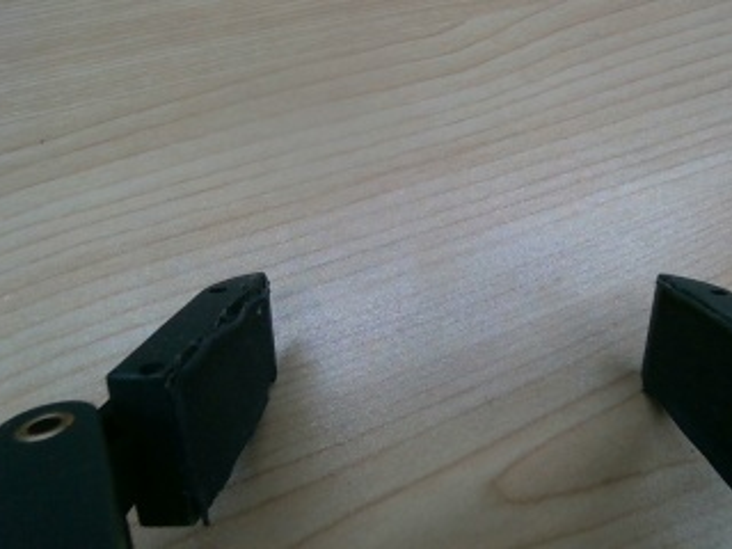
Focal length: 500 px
**Question:** how far away is point x=188, y=367 from the camera in this shot
I need it in m.
**Answer:** 0.066 meters.

**Question:** In this image, is point x=316, y=328 over 0.06 meters away from the camera?
**Answer:** Yes.

**Question:** Guess how far point x=444, y=481 is from the lens. I need it in m.
**Answer:** 0.095 meters.

**Question:** Camera-to-point x=81, y=392 range in m?
**Answer:** 0.110 meters.

**Question:** Depth of point x=85, y=225 from the viewer in m?
**Answer:** 0.130 meters.

**Question:** Measure the straight-line distance from point x=444, y=481 to point x=653, y=81. I need it in m.
**Answer:** 0.129 meters.

**Question:** Need depth of point x=309, y=195 from the camera. I need it in m.
**Answer:** 0.129 meters.

